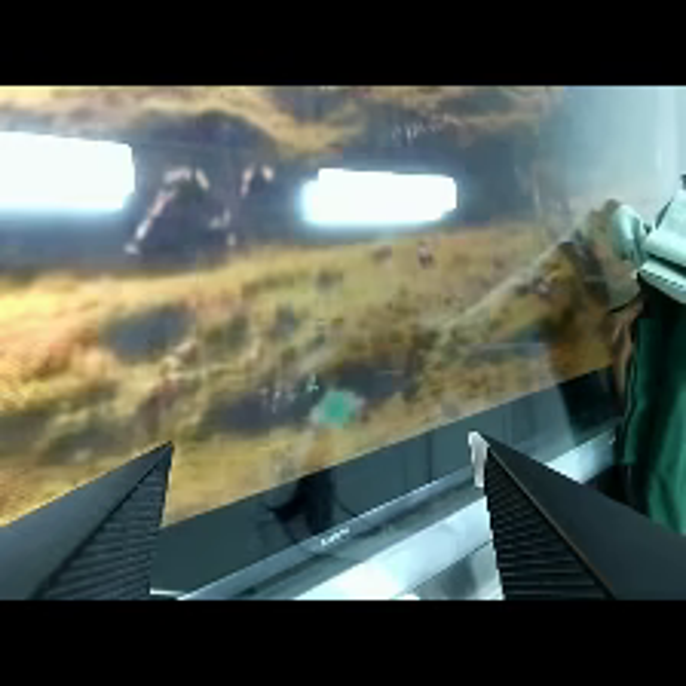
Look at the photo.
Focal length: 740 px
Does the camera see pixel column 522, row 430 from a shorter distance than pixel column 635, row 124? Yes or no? yes
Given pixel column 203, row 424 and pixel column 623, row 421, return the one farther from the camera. Of pixel column 203, row 424 and pixel column 623, row 421, the one sitting further away is pixel column 623, row 421.
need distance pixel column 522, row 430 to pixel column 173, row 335 A straight line from pixel column 522, row 430 to pixel column 173, row 335 would be 41.0 centimeters long.
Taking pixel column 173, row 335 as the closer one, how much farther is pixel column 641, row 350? Depth-wise, pixel column 641, row 350 exceeds pixel column 173, row 335 by 41.3 centimeters.
